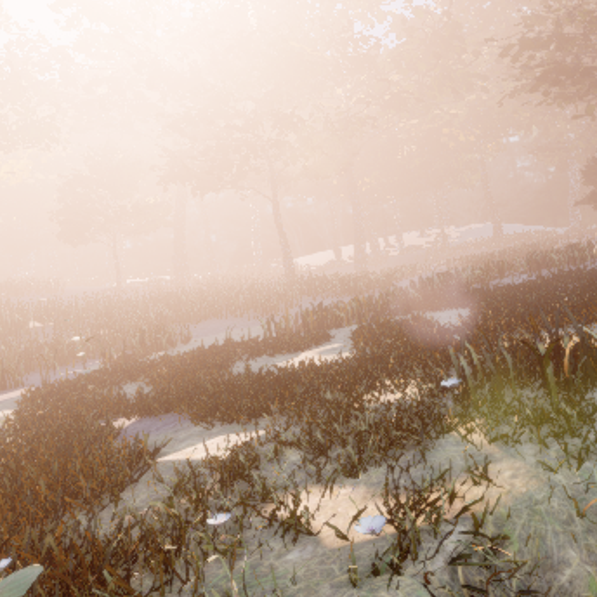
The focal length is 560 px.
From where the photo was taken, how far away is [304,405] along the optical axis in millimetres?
10130

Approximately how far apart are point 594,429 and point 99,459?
689 centimetres

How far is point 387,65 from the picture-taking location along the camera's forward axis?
49.3 metres

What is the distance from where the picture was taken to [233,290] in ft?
132

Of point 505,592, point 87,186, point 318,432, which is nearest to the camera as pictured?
point 505,592

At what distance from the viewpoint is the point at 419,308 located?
911 inches

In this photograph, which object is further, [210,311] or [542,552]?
[210,311]

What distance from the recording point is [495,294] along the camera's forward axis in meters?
19.1

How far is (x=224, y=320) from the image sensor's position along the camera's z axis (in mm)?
34468

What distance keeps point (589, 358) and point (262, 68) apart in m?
39.7

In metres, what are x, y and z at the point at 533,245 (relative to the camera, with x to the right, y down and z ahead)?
(20.51, -4.68, 45.97)

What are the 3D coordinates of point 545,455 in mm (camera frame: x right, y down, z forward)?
(2584, 1594, 5766)

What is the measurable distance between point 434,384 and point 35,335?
27.4m

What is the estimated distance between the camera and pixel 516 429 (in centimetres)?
631

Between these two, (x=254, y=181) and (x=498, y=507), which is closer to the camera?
(x=498, y=507)

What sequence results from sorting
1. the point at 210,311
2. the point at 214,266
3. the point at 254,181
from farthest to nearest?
the point at 214,266, the point at 254,181, the point at 210,311

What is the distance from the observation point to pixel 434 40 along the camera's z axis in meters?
45.9

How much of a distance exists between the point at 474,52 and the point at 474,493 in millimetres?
46265

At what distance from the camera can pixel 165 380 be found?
50.5 feet

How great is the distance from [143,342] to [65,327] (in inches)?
437

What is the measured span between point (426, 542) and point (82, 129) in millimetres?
57320

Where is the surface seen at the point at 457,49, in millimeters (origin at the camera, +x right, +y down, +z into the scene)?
(13509, -21214, 43481)

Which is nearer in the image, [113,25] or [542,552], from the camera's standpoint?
[542,552]
